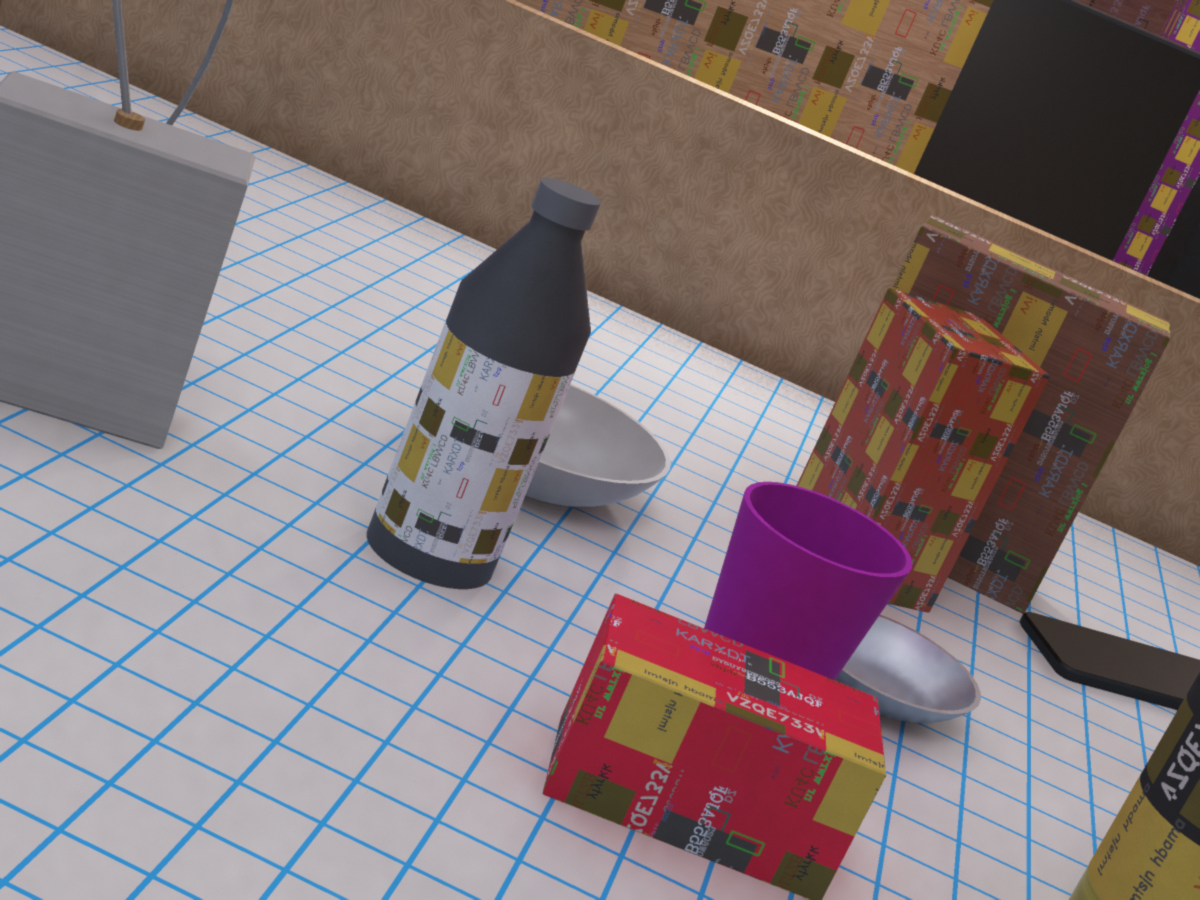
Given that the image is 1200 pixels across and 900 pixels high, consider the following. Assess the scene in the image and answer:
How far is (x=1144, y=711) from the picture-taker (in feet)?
3.534

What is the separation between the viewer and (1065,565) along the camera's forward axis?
1.271 metres

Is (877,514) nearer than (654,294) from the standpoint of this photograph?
Yes

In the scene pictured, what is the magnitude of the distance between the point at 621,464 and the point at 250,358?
0.226 m

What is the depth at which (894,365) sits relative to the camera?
105.7 cm

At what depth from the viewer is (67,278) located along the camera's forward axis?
2.797 feet

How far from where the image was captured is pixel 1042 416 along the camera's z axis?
1114 millimetres

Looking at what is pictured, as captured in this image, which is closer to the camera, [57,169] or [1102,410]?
[57,169]

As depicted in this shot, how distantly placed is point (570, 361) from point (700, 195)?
613 millimetres

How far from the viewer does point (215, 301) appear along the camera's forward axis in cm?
110.8

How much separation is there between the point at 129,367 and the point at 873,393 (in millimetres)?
439

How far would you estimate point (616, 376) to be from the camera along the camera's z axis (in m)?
1.273

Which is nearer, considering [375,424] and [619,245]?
[375,424]

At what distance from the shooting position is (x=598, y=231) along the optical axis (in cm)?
145.8

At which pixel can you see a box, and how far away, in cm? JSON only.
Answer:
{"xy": [924, 431], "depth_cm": 102.6}

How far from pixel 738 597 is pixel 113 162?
355mm

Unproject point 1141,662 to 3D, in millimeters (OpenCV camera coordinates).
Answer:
(340, 133, 1127)

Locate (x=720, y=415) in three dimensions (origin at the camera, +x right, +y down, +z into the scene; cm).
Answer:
(8.6, -2.5, 128.2)
